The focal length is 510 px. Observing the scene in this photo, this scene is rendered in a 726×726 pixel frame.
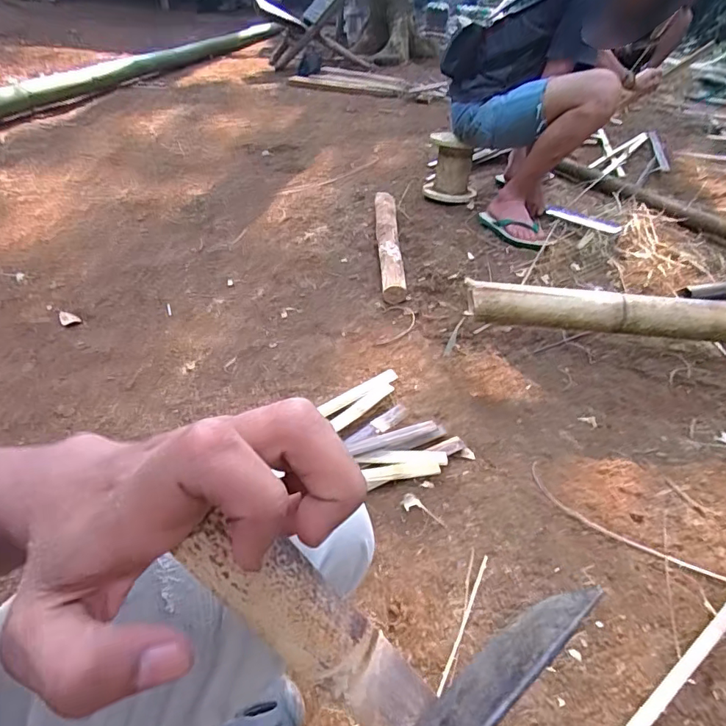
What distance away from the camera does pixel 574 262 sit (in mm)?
1474

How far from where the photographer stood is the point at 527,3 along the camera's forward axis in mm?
1444

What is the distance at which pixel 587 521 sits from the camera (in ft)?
2.69

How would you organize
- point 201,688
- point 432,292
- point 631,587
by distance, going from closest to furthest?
1. point 201,688
2. point 631,587
3. point 432,292

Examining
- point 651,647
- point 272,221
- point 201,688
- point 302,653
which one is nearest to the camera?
point 302,653

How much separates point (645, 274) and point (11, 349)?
162.6 cm

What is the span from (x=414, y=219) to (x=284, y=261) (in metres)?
0.49

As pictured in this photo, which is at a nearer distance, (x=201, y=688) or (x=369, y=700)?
(x=369, y=700)

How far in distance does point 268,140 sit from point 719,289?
218.2 centimetres

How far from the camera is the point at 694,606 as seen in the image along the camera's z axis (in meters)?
0.70

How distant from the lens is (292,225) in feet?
5.39

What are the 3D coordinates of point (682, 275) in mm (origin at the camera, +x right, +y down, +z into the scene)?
(916, -252, 1451)

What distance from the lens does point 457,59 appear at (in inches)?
60.18

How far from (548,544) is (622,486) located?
0.665ft

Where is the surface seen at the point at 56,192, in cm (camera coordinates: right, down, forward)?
(-109.8, -60.9, 180.9)

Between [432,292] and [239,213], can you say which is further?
[239,213]

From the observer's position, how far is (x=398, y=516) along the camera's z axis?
81.4cm

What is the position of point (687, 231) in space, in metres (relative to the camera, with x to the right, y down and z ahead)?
(1.026, -0.415, 1.600)

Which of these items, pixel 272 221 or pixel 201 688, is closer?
pixel 201 688

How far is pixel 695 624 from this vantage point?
68.3cm

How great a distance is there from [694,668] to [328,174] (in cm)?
192.4

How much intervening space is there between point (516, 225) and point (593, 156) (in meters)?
1.03

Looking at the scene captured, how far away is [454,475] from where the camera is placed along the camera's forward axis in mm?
884
